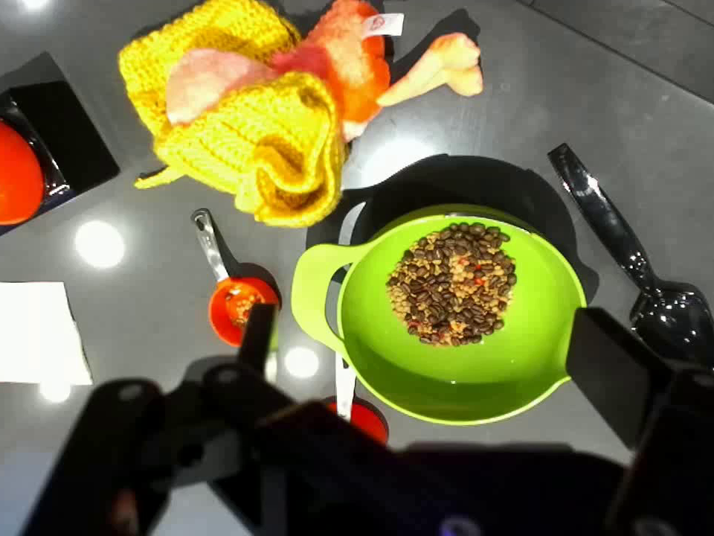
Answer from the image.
<question>Let me know the depth of the cloth located at 225,156.</question>
<answer>The distance between the lens and the cloth located at 225,156 is 39.3cm.</answer>
<question>What's the distance between the black spoon located at 631,260 and the green bowl located at 460,372?</question>
<answer>The distance from the black spoon located at 631,260 to the green bowl located at 460,372 is 17.3cm.</answer>
<question>Please give distance of the black box located at 66,141 from the spot at 410,327.</question>
<answer>The actual distance between the black box located at 66,141 and the spot at 410,327 is close to 33.7cm.</answer>
<question>Depth check: which is nearer the camera, the black box located at 66,141 or the green bowl located at 460,372?</question>
<answer>For the black box located at 66,141 versus the green bowl located at 460,372, closer to the camera is the black box.</answer>
<question>Could you estimate how far the spot at 10,316 is from the camera?</question>
<answer>The camera is separated from the spot at 10,316 by 58.9cm.</answer>
<question>which is deeper the spot at 268,121 or the black spoon located at 631,260</question>
<answer>Seen from the camera, of the spot at 268,121 and the black spoon located at 631,260 the further one is the black spoon located at 631,260.</answer>
<question>I'm trying to tell which is farther from the camera, the spot at 107,195 or the spot at 65,432.</question>
<answer>Of the spot at 107,195 and the spot at 65,432, the more remote from the camera is the spot at 65,432.</answer>
<question>Now find how far the spot at 107,195 is from the cloth located at 225,156.</question>
<answer>A string stretched from the cloth located at 225,156 to the spot at 107,195 would measure 18.8cm.</answer>
